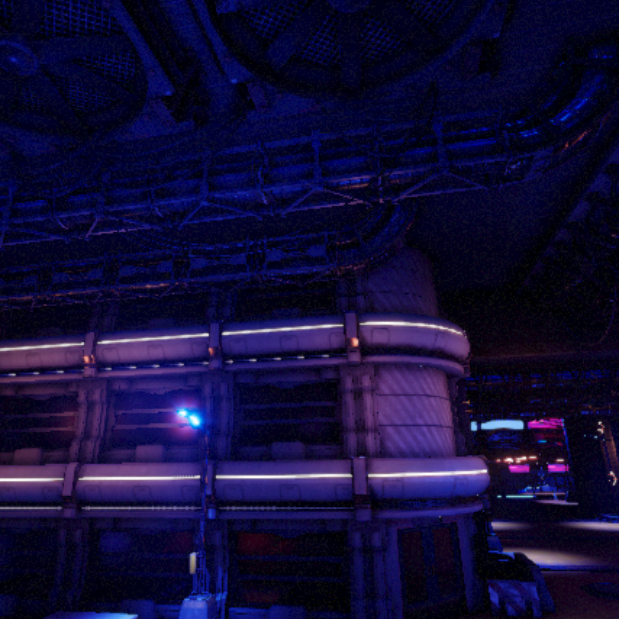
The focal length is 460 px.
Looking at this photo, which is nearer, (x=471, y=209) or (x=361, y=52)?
(x=361, y=52)

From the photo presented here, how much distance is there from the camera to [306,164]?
32.2 feet

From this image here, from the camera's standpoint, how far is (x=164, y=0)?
324 inches

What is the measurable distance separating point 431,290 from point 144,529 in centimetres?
1352

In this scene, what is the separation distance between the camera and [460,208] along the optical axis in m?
15.9

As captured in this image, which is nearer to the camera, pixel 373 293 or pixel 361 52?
pixel 361 52

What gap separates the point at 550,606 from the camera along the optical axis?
1564cm

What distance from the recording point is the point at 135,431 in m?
17.3

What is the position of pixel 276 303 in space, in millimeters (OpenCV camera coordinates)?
(-1300, -268, 17784)

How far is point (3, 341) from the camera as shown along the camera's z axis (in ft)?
59.6

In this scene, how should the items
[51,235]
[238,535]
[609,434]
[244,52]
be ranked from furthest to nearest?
[609,434]
[238,535]
[51,235]
[244,52]

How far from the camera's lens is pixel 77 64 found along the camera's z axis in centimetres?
874

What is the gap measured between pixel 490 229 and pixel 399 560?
38.6 feet

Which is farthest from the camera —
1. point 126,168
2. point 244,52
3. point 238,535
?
point 238,535

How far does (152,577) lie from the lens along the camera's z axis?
51.6ft

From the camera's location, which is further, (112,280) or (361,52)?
(112,280)

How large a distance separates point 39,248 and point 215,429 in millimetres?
10010

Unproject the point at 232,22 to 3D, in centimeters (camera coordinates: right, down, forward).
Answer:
(-137, -510, 792)

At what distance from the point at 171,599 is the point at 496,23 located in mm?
17847

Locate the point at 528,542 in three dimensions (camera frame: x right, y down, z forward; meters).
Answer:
(12.62, 13.40, 27.98)

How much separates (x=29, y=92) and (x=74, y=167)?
1.75 m

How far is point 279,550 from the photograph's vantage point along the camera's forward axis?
15278 millimetres

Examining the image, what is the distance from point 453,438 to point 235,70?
46.8ft
